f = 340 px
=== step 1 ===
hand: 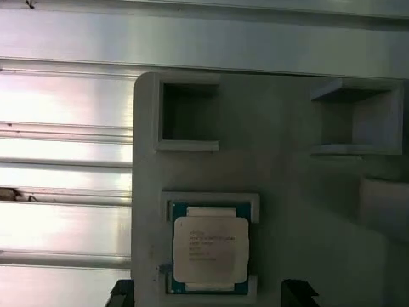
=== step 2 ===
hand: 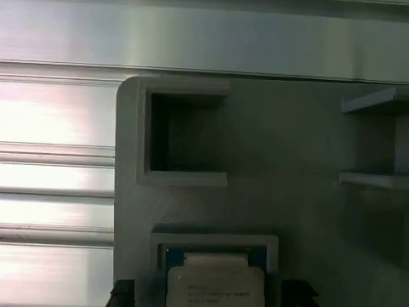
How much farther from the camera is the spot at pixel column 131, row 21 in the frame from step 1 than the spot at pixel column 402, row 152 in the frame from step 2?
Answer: 47 mm
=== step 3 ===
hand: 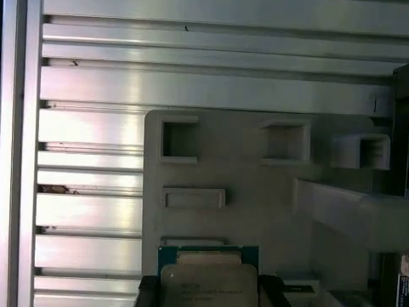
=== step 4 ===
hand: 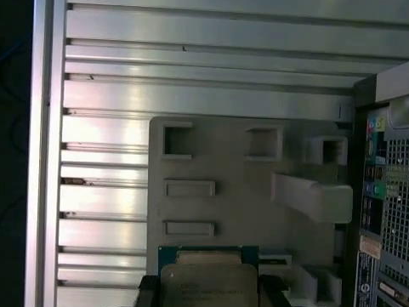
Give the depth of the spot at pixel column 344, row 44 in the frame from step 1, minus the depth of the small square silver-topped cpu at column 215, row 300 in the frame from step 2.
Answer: 71 mm
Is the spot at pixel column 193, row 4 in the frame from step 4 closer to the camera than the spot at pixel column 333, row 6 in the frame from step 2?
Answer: no
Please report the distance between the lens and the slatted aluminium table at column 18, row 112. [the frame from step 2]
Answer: 159 mm
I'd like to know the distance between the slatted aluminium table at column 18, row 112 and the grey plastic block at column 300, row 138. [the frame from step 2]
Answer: 136 mm
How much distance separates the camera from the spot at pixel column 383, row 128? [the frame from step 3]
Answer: 332 mm
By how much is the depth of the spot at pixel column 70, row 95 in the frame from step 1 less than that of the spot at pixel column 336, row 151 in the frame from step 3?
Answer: 110 mm
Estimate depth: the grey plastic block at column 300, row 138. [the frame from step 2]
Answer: 162 mm
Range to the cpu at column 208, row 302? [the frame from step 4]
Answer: 146 mm
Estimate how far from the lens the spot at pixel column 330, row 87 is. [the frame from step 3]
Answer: 327 mm
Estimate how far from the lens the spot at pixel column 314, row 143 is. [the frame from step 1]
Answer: 208 mm
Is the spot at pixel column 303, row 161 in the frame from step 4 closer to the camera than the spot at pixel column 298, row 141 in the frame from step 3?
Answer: no
